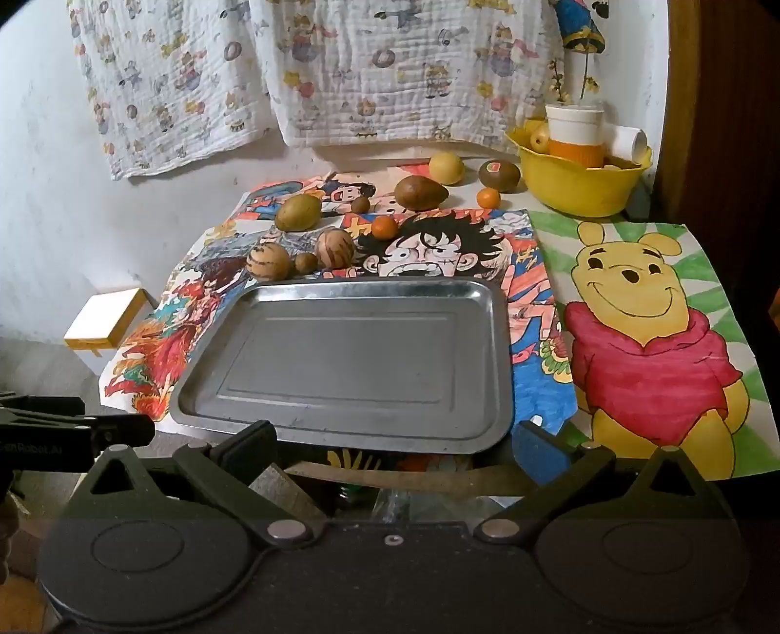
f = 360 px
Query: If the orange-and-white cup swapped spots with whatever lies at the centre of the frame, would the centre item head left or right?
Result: right
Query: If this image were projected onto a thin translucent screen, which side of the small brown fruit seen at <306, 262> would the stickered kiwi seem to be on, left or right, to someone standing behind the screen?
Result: left
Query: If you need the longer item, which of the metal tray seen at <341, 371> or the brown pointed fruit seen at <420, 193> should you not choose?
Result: the brown pointed fruit
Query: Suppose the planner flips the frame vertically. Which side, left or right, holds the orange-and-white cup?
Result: right
